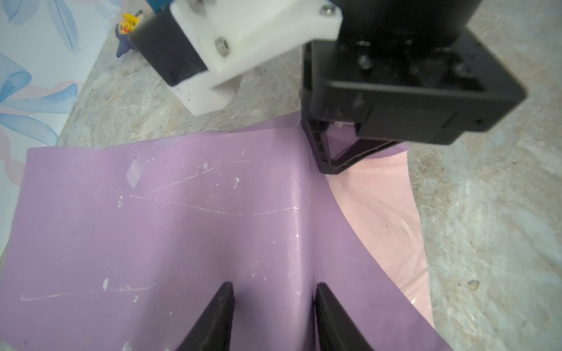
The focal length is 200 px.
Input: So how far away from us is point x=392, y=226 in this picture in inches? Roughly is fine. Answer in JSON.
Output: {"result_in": 6}
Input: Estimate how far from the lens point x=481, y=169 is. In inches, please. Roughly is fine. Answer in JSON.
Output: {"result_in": 6}
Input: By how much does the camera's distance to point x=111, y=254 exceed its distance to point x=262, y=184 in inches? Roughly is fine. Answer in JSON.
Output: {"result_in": 1}
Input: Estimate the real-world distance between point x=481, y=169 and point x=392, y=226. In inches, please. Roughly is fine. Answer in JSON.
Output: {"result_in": 3}
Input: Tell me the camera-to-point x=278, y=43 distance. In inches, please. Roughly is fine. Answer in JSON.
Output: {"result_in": 3}
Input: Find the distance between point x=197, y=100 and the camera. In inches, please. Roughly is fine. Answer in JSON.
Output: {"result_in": 4}
